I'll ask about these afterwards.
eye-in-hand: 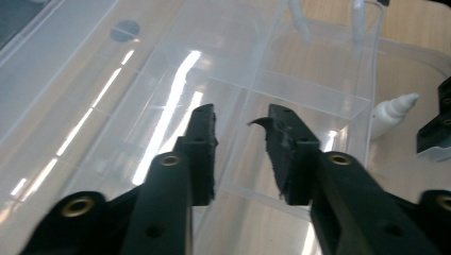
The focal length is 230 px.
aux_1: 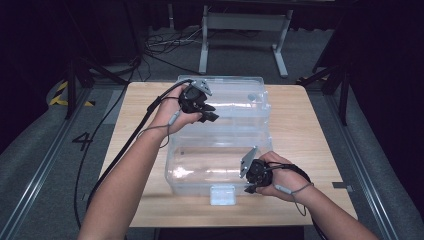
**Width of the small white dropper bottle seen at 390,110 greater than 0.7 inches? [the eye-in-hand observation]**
Yes.

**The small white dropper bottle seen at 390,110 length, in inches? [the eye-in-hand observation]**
That's around 2.5 inches.

